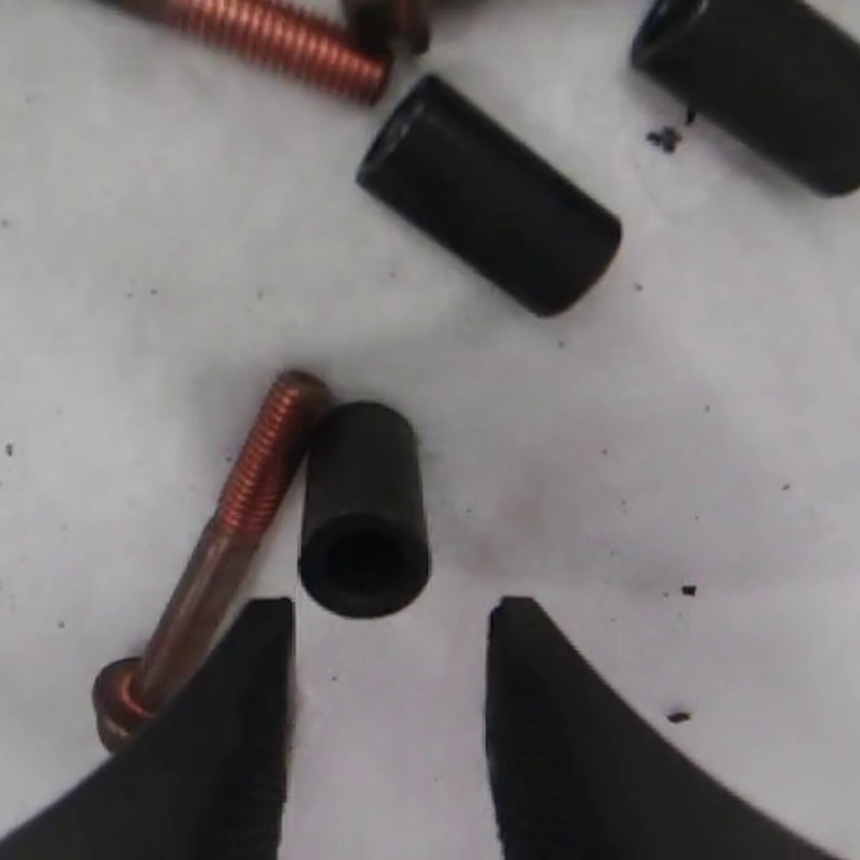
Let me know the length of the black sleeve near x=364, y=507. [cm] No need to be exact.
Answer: 3 cm
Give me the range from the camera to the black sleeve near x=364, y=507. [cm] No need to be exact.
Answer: 12 cm
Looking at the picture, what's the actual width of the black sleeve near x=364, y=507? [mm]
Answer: 17 mm
